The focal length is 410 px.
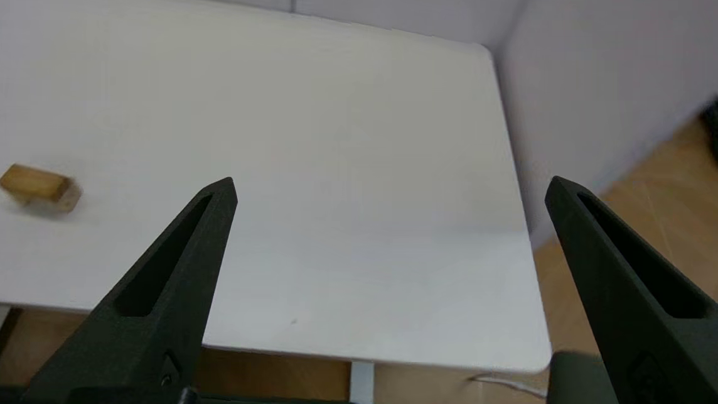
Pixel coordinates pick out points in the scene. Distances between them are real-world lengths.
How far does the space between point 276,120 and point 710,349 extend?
0.60m

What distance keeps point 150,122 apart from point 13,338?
0.50 m

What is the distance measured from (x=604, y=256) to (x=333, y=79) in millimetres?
656

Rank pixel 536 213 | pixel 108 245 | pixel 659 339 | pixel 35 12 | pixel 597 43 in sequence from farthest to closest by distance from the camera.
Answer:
pixel 35 12, pixel 536 213, pixel 597 43, pixel 108 245, pixel 659 339

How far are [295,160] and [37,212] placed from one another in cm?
32.3

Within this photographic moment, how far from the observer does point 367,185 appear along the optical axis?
1.911ft

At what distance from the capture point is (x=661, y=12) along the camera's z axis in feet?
1.43

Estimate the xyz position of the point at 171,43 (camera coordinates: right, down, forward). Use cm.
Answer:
(-32.2, -27.3, 69.2)

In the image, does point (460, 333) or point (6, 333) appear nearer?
point (460, 333)

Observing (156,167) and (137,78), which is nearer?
(156,167)

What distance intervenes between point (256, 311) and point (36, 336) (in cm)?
55.3

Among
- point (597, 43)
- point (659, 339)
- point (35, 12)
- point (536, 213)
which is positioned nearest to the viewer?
point (659, 339)

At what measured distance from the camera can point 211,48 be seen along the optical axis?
0.70 metres

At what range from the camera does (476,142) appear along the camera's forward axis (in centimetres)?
66.9

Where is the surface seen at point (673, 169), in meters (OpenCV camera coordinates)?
(0.897, -0.091, 1.162)

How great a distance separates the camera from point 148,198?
51.1 cm

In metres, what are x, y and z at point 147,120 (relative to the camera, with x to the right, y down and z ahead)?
(-0.308, -0.118, 0.586)

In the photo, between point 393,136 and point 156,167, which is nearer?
point 156,167

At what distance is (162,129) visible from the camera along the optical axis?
58.1 cm

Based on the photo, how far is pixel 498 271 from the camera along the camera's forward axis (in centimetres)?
53.5

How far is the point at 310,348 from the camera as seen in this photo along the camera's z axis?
440mm

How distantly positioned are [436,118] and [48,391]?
674mm

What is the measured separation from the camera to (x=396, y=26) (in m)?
0.76
